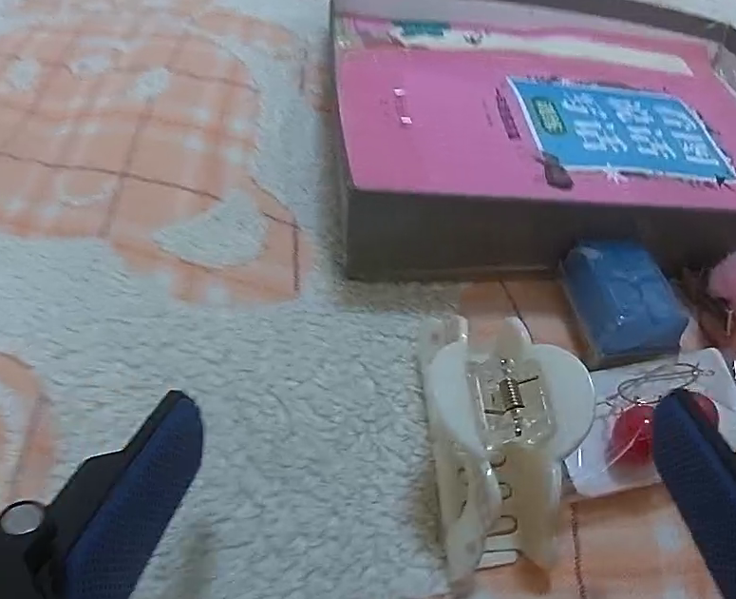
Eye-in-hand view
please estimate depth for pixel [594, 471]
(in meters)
0.149 meters
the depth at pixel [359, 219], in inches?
7.1 inches
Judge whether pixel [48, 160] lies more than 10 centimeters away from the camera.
Yes
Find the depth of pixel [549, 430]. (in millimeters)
128 millimeters
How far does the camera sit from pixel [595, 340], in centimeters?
17.4 centimeters
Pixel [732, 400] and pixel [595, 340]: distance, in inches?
2.1 inches
